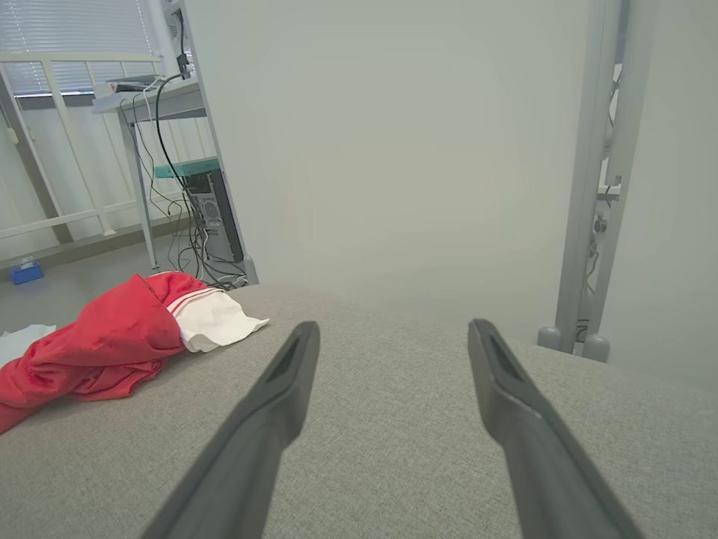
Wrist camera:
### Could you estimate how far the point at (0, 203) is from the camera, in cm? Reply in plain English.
In camera coordinates, the point at (0, 203) has a depth of 219.4cm.

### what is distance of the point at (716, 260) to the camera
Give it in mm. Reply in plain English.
The point at (716, 260) sits 439mm from the camera.

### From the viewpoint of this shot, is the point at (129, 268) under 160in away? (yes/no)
Yes

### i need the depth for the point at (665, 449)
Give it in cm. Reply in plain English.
The camera sees the point at (665, 449) at a depth of 23.9cm.

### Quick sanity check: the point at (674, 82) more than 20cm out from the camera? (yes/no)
Yes

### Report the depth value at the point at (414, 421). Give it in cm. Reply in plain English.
The distance from the camera to the point at (414, 421) is 28.8cm.

